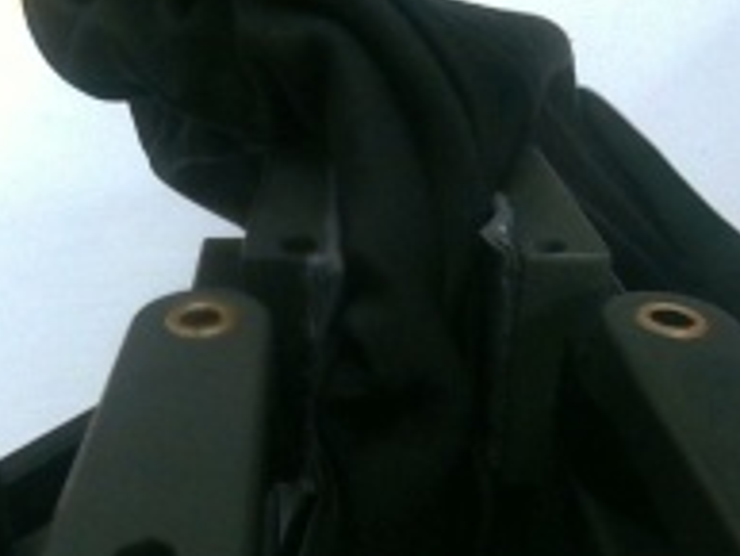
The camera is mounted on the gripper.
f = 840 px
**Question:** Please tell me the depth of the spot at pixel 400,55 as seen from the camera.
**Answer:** 103mm

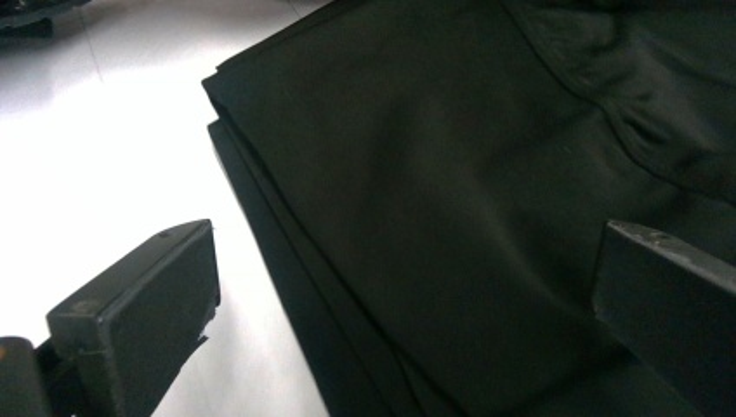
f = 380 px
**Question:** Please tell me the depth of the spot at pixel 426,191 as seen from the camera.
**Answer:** 119mm

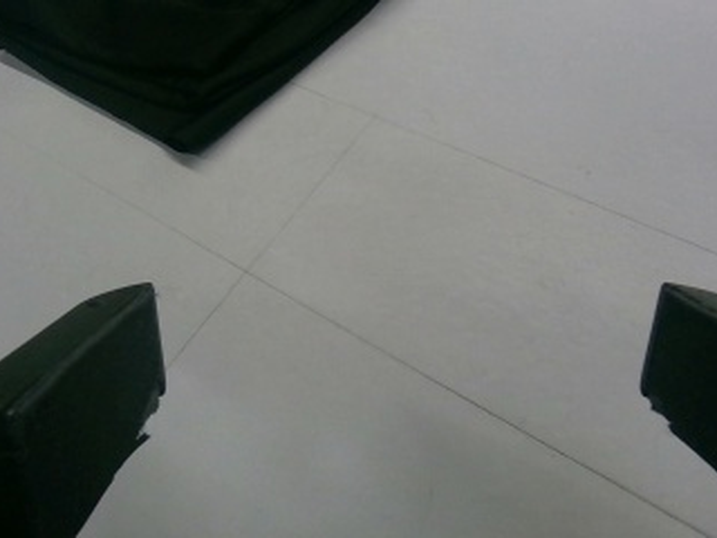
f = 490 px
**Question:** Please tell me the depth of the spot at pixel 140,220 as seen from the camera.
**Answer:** 198mm

